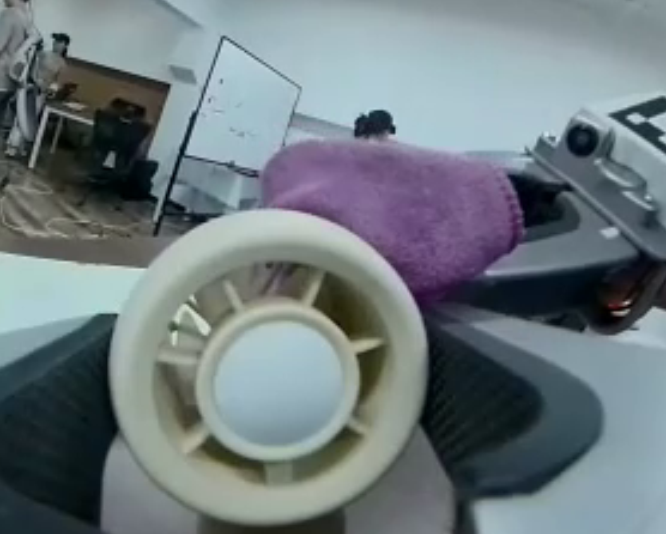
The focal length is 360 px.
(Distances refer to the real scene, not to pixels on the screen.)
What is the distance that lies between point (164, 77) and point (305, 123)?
5.827ft

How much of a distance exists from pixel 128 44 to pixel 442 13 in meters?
3.674

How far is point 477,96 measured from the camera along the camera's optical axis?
2820 millimetres

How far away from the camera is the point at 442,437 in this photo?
0.089 meters

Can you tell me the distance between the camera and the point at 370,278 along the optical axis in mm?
84

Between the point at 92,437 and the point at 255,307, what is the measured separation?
0.157 feet

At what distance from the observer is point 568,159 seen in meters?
0.186

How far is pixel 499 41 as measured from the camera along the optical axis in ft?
8.743

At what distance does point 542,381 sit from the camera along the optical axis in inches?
2.45

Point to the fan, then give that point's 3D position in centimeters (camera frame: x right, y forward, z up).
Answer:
[269,372], at (-1.2, 7.4, -2.1)

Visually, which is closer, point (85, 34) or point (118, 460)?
point (118, 460)

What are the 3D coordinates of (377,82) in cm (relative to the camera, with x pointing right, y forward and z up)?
(45.9, 301.8, 163.3)

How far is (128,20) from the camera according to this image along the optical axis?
10.721ft

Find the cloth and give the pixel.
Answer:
[401, 211]

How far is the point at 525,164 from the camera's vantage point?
19.5cm

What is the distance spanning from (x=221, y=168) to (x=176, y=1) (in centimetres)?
184.2

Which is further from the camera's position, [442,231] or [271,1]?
[271,1]

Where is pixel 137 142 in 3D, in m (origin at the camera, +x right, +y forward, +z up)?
(-1.756, 2.807, 1.046)
